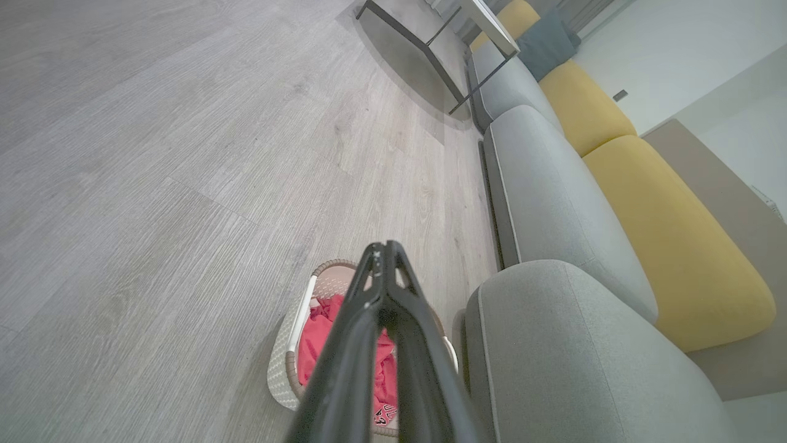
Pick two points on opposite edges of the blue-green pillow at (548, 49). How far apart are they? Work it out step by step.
Actual span ≈ 43.6 cm
Edges: (532, 26), (559, 64)
Apparent span = √((559 − 532)² + (64 − 26)²) = 47 px
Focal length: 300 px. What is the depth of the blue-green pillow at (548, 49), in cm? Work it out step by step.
Depth = focal length × actual span ÷ apparent span = 300 × 43.6 ÷ 47 = 278.3 cm
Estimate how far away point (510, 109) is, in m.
1.719
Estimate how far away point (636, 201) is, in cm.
149.6
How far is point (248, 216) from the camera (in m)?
0.615
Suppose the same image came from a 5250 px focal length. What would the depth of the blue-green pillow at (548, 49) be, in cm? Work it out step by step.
Depth = focal length × actual span ÷ apparent span = 5250 × 43.6 ÷ 47 = 4870.2 cm
